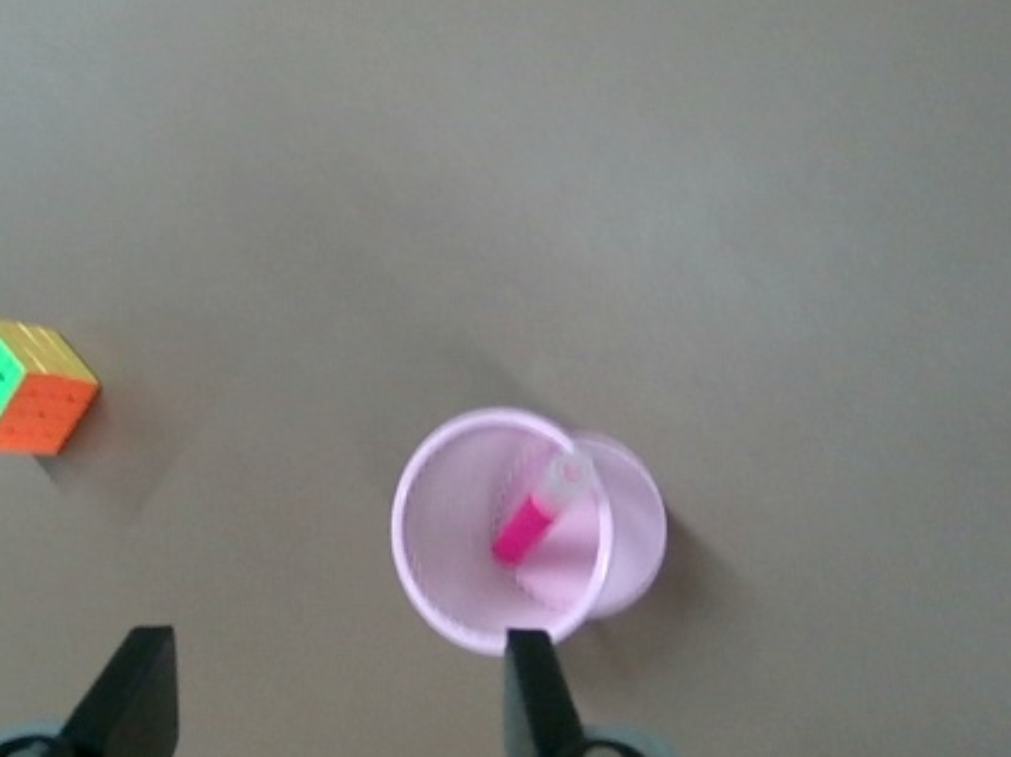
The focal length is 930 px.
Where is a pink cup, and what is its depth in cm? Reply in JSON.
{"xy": [467, 481], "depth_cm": 40.9}
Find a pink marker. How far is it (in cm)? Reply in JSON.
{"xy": [567, 476], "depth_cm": 32.6}
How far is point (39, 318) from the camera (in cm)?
62.9
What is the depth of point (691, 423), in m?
0.412
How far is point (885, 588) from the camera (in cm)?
36.7
